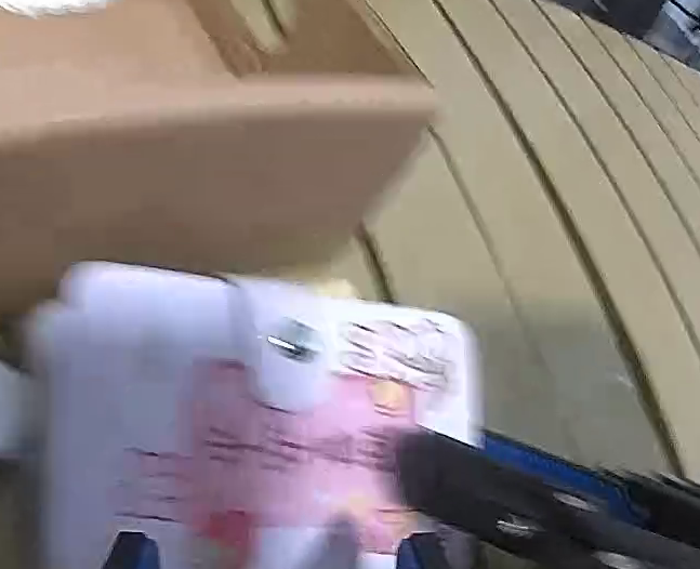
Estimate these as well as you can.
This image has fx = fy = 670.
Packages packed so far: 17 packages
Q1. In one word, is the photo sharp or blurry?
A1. Blurry

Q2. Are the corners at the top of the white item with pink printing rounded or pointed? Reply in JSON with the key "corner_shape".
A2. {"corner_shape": "rounded"}

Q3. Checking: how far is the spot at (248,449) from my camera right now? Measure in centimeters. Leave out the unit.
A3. 14.2

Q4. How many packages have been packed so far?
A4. 17 packages

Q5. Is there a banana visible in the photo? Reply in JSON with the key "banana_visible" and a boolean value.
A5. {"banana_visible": false}

